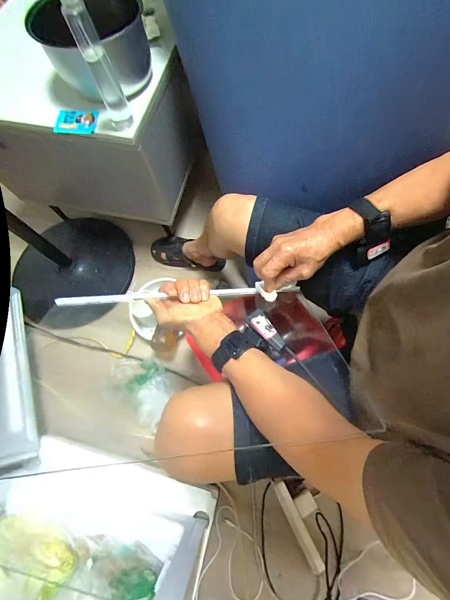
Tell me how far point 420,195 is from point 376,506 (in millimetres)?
366

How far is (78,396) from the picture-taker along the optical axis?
0.80 m

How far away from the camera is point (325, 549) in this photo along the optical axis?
2.074 feet

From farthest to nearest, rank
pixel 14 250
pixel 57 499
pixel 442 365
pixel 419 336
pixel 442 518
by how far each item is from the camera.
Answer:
pixel 14 250, pixel 57 499, pixel 419 336, pixel 442 365, pixel 442 518

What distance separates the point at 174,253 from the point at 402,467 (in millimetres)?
829

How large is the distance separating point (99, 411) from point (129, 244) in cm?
55.6

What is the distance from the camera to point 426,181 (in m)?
0.34

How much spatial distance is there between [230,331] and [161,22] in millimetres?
732

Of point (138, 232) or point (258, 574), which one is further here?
point (138, 232)

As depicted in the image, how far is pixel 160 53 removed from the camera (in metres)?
0.59

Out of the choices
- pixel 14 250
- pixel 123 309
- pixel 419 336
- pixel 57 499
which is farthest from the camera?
pixel 123 309

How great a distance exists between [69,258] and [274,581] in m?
1.02

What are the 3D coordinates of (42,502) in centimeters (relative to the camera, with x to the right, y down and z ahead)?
(-40.8, 45.1, 64.7)

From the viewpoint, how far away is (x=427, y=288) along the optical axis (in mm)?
246

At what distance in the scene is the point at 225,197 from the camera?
485mm

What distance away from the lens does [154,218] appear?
0.79 metres

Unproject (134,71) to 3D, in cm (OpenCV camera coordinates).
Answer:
(-19.1, -48.5, 55.3)

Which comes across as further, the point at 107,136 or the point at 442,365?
the point at 107,136

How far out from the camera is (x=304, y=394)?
30.2cm

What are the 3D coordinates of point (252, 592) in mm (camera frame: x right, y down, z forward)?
(67, 672, 649)

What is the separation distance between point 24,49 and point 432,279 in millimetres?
788

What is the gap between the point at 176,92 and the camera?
522mm

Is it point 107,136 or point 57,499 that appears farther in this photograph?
point 57,499
